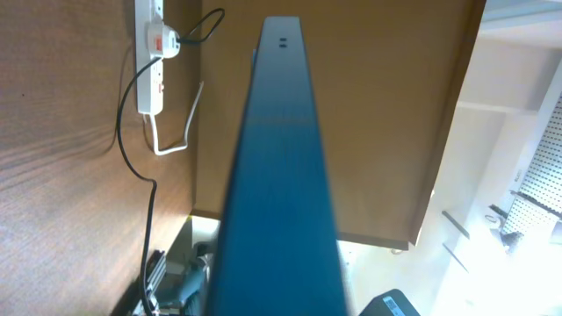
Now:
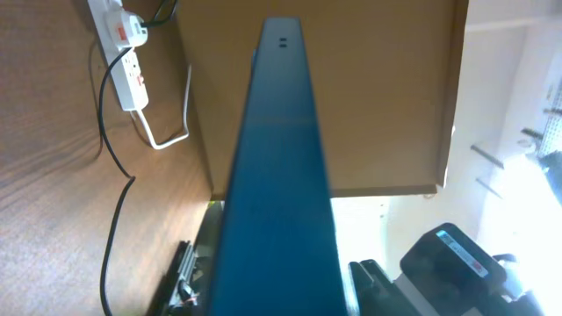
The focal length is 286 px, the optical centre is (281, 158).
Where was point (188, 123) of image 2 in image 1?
[188, 135]
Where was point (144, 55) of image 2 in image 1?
[169, 66]
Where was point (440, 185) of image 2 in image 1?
[412, 243]
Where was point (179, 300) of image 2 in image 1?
[142, 311]
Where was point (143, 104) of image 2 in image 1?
[158, 110]
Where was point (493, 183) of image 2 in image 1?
[458, 251]
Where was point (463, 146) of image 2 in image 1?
[435, 210]
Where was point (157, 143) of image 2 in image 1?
[159, 149]
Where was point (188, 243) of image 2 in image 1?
[162, 253]
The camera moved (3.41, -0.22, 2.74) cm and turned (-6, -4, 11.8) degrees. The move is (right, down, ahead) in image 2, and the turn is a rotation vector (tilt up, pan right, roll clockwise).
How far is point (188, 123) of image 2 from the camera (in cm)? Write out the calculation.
Same point in image 1: (188, 135)
Lens distortion: small
Corrected for the turn = (188, 135) rotated by (6, 4, -11.8) degrees = (203, 123)
Parallax in x = 203 - 188 = 15 px
Pixels from centre = 203 - 281 = -78 px
Depth = (focal length · move right - pixels from centre · move ahead) / parallax = (286 · 3.41 - (-78) · 2.74) / 15 = (975.26 - (-213.72)) / 15 = 1188.98 / 15 = 79.3 cm
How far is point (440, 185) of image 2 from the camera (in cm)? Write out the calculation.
Same point in image 1: (412, 243)
Lens distortion: small
Corrected for the turn = (412, 243) rotated by (6, 4, -11.8) degrees = (446, 183)
Parallax in x = 446 - 440 = 6 px, too small to triangulate
Depth ≈ 94.0 cm
